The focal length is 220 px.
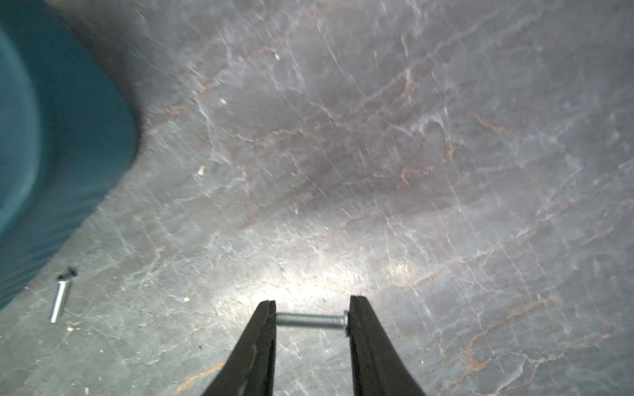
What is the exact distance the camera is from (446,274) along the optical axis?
152mm

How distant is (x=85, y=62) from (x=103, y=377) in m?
0.230

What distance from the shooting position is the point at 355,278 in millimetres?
158

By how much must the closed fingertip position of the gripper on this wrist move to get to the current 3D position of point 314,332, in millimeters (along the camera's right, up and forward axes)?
(1, -48, 71)

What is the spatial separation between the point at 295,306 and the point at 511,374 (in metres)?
0.160

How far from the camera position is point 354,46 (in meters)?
0.139

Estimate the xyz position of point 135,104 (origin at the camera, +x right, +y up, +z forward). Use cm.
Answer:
(-12.4, 5.7, 15.5)

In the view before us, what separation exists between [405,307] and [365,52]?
0.163 m

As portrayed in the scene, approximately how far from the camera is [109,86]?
0.142 m

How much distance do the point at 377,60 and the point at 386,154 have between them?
0.055m

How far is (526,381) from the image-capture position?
0.157 meters

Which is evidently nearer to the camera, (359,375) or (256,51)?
(359,375)

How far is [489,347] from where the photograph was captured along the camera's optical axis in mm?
156

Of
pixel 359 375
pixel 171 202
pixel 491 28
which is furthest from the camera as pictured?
pixel 171 202

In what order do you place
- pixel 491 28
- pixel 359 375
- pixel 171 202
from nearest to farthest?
pixel 359 375 < pixel 491 28 < pixel 171 202

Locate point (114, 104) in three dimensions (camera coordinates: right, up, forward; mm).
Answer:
(-123, 51, 137)

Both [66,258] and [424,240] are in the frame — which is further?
[66,258]

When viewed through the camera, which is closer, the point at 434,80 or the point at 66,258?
the point at 434,80

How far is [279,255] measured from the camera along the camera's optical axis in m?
0.161

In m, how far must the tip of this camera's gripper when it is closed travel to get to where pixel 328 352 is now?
0.097

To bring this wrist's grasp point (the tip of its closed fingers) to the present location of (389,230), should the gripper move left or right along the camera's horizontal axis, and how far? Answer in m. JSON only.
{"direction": "right", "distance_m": 0.052}

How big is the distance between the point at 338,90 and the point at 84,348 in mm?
282

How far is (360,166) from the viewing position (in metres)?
0.148

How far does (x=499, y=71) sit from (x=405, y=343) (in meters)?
0.179

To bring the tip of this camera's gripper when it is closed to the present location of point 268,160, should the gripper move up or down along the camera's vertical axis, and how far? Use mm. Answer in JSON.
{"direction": "up", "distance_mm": 71}

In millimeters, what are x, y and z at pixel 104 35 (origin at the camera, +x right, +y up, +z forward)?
(-141, 99, 150)

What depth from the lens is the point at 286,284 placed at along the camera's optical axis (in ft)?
0.536
